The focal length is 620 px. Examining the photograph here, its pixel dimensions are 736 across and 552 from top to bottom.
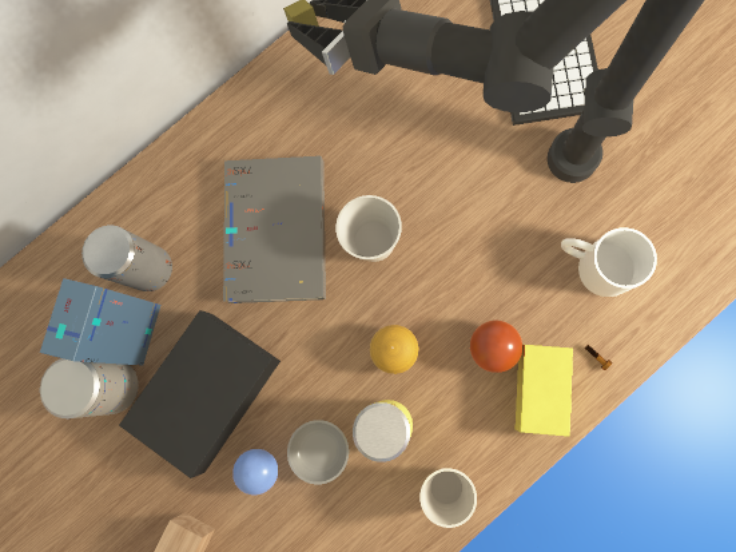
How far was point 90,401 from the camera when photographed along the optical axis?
0.746 metres

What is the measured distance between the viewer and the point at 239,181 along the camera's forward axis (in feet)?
2.851

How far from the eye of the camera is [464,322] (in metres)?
0.828

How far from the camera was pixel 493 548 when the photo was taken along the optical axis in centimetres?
138.5

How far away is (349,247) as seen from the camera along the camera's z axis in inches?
31.65

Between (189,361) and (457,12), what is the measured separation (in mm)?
624

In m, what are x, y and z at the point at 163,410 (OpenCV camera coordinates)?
(-0.260, 0.172, 0.794)

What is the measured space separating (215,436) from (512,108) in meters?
0.539

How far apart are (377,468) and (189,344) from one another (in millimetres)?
294

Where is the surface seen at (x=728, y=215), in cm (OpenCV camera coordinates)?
(49.0, -8.2, 81.8)

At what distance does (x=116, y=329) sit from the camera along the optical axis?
769 mm

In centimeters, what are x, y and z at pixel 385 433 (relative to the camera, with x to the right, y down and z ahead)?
(2.0, 17.8, 69.4)

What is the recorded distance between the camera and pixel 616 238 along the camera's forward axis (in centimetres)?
79.2

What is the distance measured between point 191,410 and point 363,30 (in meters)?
0.514

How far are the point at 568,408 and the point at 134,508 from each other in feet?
1.909

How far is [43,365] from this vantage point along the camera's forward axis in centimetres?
87.3

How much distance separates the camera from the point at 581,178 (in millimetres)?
826
